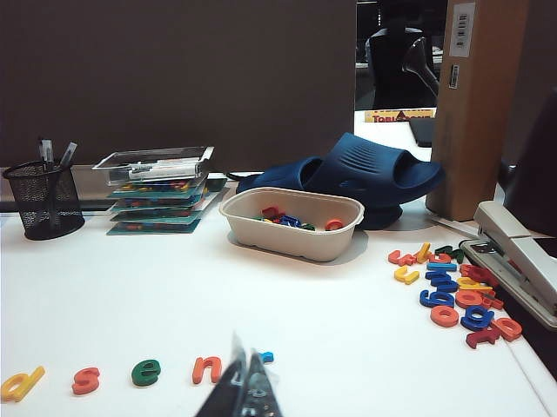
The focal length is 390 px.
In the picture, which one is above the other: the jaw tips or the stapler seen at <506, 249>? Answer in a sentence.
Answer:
The stapler seen at <506, 249> appears above the jaw tips in the picture.
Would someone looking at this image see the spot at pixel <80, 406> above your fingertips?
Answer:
No.
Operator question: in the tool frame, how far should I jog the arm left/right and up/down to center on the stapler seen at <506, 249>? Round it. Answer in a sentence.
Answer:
In gripper coordinates, pointing the fingers straight at the stapler seen at <506, 249> calls for a shift of 23 centimeters right and 17 centimeters down.
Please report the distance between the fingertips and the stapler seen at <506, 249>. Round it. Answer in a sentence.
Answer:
From the end effector fingertips to the stapler seen at <506, 249> it is 40 centimeters.
